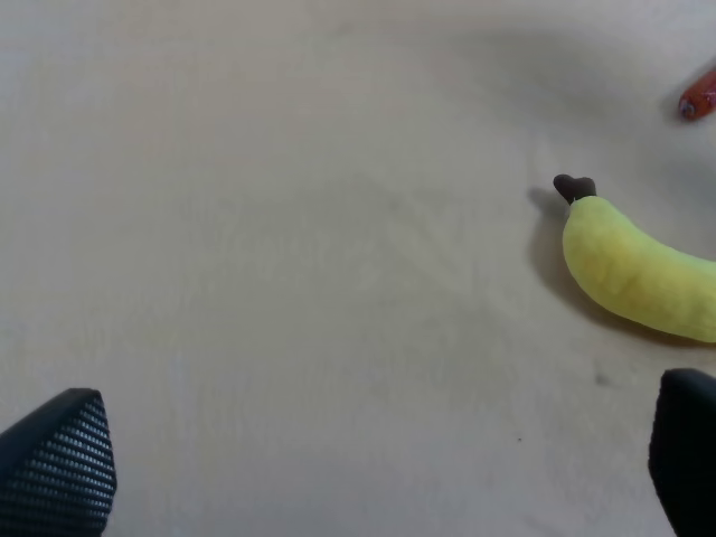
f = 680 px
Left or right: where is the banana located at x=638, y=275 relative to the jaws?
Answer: right
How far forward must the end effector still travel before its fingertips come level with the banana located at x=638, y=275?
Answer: approximately 10 inches
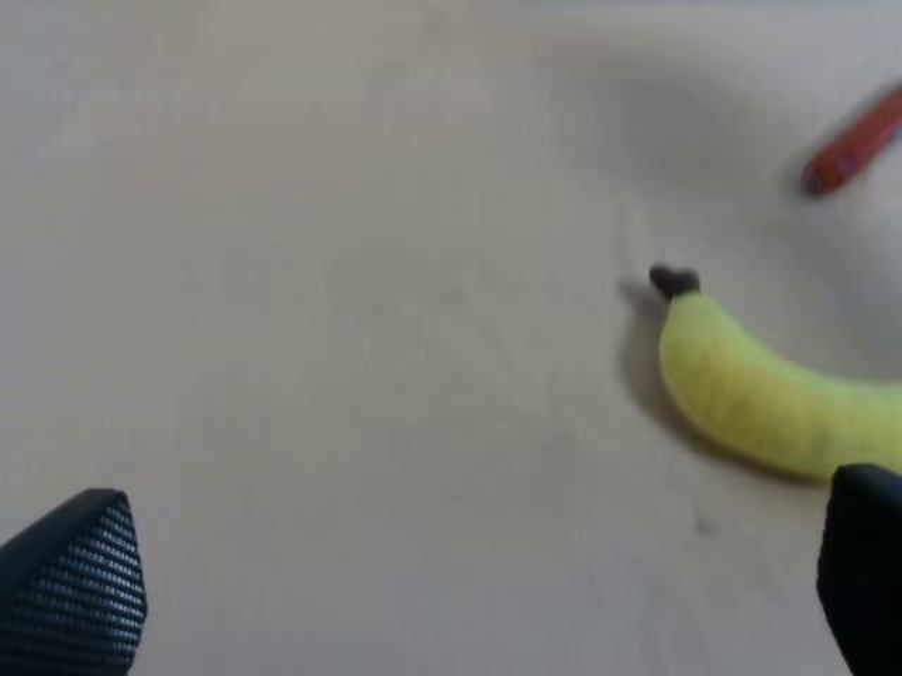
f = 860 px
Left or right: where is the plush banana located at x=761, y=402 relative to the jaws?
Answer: right
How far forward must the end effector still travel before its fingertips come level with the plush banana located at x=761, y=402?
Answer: approximately 10 inches
